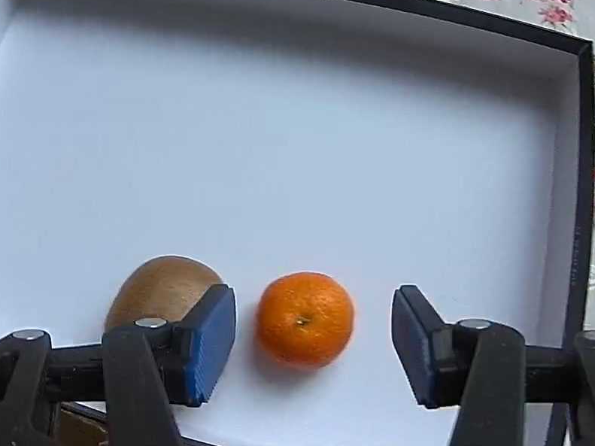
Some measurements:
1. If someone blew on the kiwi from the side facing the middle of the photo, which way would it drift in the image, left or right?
left
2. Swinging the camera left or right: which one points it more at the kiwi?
left
